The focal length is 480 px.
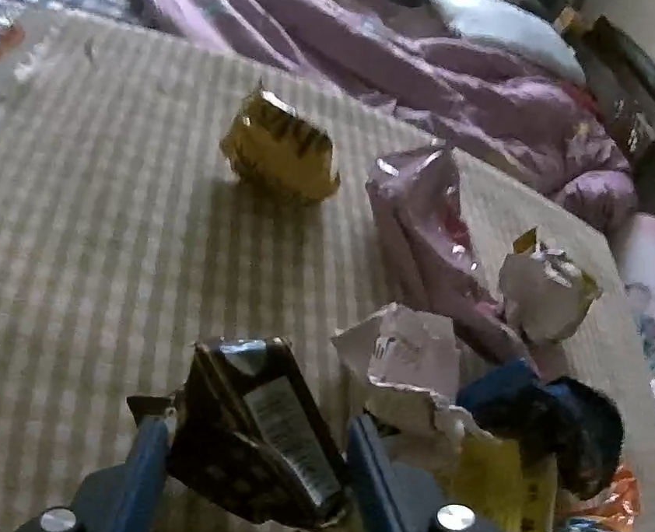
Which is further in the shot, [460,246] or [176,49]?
[176,49]

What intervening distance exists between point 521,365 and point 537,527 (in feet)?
0.207

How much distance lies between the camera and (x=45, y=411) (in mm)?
130

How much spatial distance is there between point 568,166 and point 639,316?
0.445m

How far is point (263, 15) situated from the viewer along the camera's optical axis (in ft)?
3.186

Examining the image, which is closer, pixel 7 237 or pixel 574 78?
pixel 7 237

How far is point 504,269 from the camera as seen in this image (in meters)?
0.225

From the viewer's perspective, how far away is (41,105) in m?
0.199

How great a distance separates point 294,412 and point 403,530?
49mm

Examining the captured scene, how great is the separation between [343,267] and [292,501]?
0.136m

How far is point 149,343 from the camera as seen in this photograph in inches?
6.39

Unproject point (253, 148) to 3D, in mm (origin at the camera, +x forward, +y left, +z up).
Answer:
(210, 32, 53)

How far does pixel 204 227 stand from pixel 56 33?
168mm

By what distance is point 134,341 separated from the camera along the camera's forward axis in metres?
0.160

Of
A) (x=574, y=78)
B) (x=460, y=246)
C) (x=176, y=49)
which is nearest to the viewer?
(x=460, y=246)

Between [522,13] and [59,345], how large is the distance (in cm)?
166.1

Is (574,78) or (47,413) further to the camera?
(574,78)

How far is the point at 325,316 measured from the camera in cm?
20.9

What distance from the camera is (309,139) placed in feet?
0.717

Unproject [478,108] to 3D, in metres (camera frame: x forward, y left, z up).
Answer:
(1.058, -0.363, 0.374)

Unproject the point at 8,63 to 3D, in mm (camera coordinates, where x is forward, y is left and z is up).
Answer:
(204, 169, 117)

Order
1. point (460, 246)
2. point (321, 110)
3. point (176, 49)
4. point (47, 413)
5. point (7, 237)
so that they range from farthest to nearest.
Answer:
point (321, 110)
point (176, 49)
point (460, 246)
point (7, 237)
point (47, 413)

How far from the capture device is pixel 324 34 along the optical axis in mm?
1002
